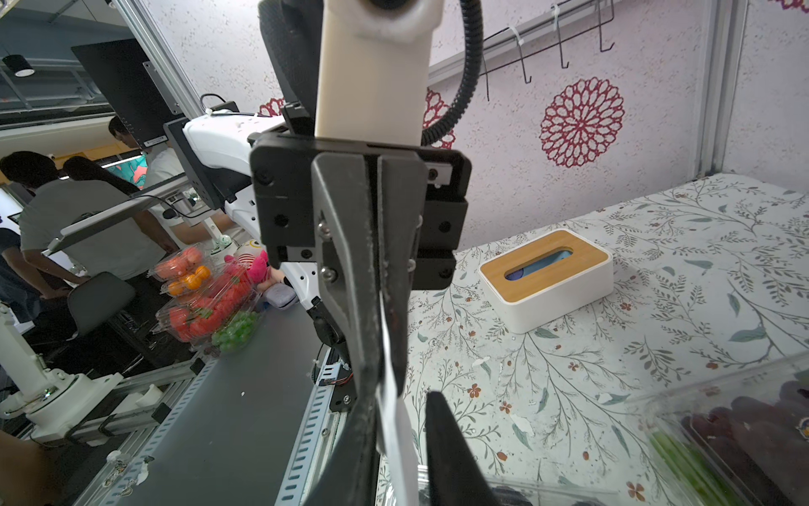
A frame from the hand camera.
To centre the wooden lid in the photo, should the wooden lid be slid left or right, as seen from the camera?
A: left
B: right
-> A
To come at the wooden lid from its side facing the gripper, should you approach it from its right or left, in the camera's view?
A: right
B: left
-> B
